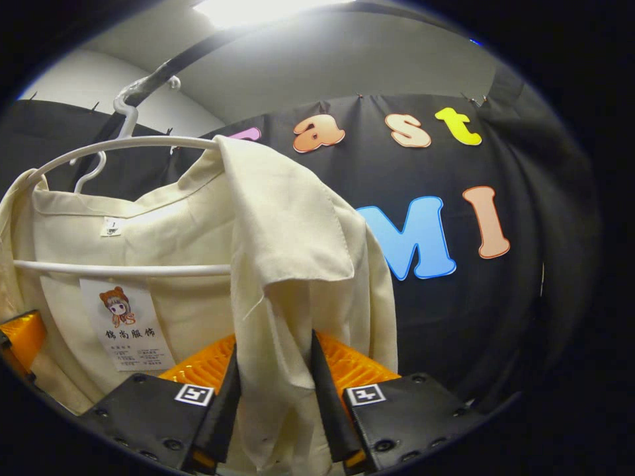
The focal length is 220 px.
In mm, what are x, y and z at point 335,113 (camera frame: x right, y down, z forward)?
(110, -649, 826)

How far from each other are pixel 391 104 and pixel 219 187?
1.047 meters

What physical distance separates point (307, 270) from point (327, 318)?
0.061 metres

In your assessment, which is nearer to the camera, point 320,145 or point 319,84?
point 320,145

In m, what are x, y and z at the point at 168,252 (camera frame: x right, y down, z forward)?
(-0.090, 0.010, 0.106)

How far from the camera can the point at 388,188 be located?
677 millimetres

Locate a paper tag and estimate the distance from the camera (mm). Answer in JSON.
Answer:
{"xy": [122, 324], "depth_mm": 78}

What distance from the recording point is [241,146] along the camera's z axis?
11.6 centimetres

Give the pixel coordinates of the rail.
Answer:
[190,55]

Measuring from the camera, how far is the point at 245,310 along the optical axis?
0.309ft

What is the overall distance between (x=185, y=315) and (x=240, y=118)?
101.10 inches

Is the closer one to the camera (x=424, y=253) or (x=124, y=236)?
(x=124, y=236)

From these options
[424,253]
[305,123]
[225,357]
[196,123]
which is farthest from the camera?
[196,123]

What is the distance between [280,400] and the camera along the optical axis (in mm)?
86

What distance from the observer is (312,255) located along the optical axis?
0.098 meters

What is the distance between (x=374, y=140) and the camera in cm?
74.2

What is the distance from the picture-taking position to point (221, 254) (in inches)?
4.56

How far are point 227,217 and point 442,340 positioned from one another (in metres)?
0.712

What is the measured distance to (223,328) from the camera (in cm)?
11.3
